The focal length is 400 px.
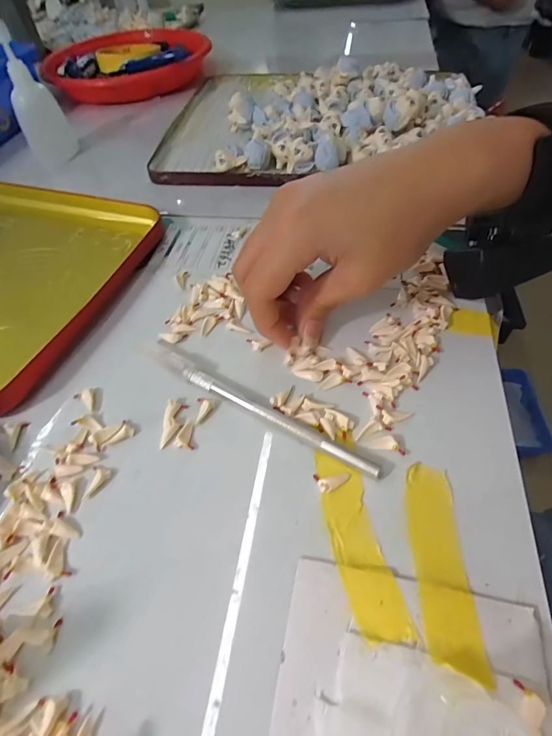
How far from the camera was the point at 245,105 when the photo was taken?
39.5cm

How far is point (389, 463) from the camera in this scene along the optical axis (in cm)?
19.0

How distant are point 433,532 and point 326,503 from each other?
4.6cm

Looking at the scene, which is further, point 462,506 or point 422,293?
point 422,293

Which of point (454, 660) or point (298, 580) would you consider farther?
point (298, 580)

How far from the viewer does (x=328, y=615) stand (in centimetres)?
15.2

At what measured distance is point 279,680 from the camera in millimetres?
142

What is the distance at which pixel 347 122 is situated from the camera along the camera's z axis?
35.4cm

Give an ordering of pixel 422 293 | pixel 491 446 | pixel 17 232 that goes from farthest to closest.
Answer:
pixel 17 232
pixel 422 293
pixel 491 446

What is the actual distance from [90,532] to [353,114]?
14.84 inches

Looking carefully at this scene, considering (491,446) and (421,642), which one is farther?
(491,446)

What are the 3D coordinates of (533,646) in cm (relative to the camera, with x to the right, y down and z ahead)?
(9.2, 9.9, 14.2)

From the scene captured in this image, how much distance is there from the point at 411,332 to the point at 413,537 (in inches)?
4.50

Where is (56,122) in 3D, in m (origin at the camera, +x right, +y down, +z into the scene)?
(-0.218, -0.244, 0.394)

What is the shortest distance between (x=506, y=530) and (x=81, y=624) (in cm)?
17.9

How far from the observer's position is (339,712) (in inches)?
5.20

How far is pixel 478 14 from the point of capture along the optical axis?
0.950 meters

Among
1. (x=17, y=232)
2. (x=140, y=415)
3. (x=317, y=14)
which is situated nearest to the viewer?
(x=140, y=415)

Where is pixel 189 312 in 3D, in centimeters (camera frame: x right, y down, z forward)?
(-5.6, -3.6, 25.7)

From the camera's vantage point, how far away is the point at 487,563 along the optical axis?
0.531 feet

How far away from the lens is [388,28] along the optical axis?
0.661 metres

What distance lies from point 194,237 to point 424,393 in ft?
0.688

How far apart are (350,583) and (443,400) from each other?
104 mm
